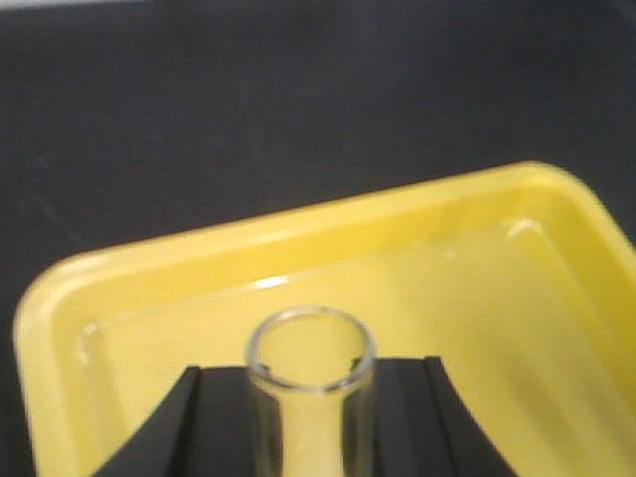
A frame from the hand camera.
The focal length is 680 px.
- Any idea how far the surface at (610, 46) is from the surface at (288, 64)? Round it.
- 29 cm
- How far away does the surface at (38, 112) sit from the point where this was shot? Round it.
- 42 cm
- From the camera's point of view, how much farther is the surface at (610, 46) than the surface at (358, 114)? Round it.
- 11 cm
